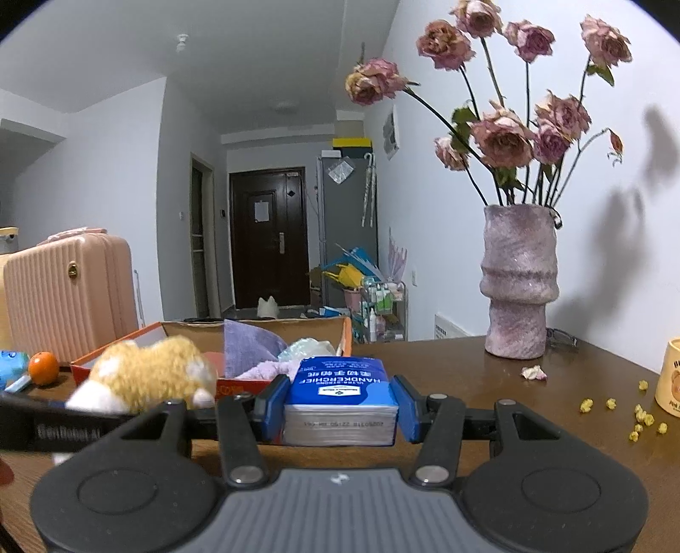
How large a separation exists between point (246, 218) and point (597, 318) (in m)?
4.754

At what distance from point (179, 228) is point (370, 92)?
3133mm

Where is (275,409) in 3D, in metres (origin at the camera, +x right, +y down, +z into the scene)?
(-0.023, 0.036, 0.106)

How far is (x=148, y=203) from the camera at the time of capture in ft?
7.617

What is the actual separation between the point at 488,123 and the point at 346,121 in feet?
12.080

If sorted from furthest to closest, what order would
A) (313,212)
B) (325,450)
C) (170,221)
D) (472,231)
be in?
1. (313,212)
2. (170,221)
3. (472,231)
4. (325,450)

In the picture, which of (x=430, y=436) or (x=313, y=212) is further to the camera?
(x=313, y=212)

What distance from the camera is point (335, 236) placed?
2.978 m

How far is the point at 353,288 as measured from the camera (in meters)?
2.569

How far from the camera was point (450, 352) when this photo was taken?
50.3 cm

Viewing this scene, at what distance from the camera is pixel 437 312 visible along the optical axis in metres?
1.483

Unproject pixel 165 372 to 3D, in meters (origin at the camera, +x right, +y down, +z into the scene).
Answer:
(-0.109, 0.041, 0.173)

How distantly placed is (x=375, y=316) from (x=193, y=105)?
3.176 metres

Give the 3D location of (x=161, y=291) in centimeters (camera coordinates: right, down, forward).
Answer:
(-161.0, -14.3, 251.7)

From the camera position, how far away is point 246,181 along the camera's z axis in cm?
445.5

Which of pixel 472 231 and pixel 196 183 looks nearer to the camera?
pixel 472 231

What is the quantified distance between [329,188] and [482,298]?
2.250 m

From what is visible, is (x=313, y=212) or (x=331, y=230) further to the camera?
(x=313, y=212)

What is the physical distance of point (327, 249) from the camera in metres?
2.990

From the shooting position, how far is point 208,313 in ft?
12.868

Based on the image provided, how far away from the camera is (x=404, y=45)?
1422 millimetres

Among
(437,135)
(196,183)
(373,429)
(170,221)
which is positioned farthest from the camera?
(196,183)

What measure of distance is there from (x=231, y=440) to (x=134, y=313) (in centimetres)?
59.3
